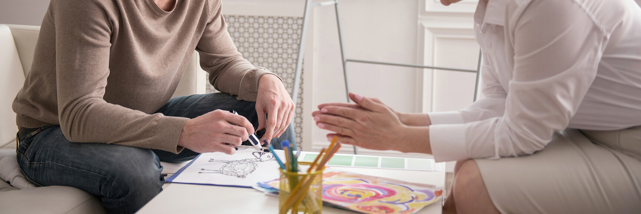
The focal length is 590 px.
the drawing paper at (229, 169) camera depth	42.0 in.
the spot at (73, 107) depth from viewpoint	40.0 in.
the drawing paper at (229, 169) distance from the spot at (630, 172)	25.9 in.
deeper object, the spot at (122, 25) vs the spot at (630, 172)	The spot at (122, 25).
